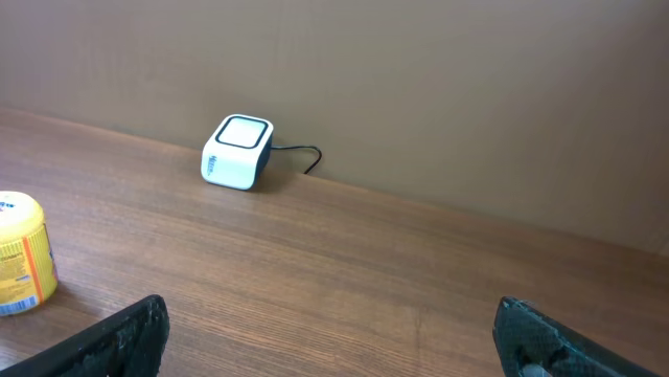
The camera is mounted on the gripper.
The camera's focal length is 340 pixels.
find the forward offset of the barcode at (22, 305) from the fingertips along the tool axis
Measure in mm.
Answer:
Ignoring sideways offset, the barcode at (22, 305) is ahead of the fingertips along the tool axis by 139 millimetres.
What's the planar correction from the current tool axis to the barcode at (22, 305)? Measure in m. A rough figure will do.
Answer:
The alignment correction needed for the barcode at (22, 305) in the gripper frame is 0.26 metres to the left and 0.13 metres down.
